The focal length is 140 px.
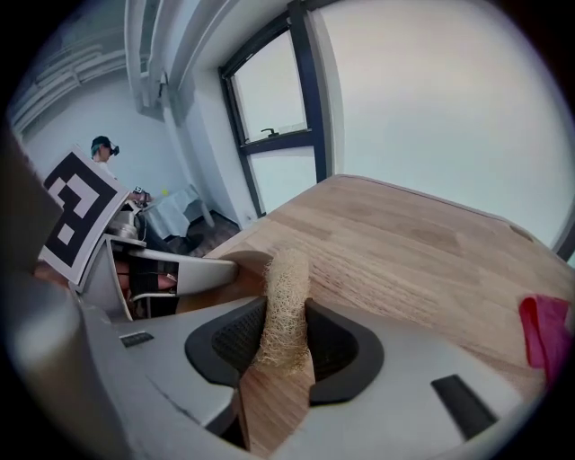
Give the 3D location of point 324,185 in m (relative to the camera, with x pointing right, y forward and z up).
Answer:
(0.114, 0.401, 0.135)

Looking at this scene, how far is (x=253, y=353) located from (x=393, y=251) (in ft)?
0.67

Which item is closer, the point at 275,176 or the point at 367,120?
the point at 367,120

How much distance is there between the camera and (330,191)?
0.35 metres

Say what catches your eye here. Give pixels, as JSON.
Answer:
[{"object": "person", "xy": [104, 154]}]

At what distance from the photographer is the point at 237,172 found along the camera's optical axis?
1262 millimetres

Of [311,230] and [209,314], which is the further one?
[311,230]

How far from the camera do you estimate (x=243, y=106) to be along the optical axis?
3.073ft

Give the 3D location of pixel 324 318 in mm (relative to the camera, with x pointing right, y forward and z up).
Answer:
(23, 75, -56)

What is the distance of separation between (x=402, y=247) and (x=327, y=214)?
14.6 cm

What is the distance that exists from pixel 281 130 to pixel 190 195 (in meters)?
1.09

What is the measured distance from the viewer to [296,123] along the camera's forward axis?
0.77 m

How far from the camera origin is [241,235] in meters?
0.26

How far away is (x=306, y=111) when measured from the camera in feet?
1.94

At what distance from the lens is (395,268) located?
0.463 ft

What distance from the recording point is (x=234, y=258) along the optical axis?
138 mm

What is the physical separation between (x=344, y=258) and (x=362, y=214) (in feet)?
0.40

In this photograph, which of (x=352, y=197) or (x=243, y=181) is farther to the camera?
(x=243, y=181)
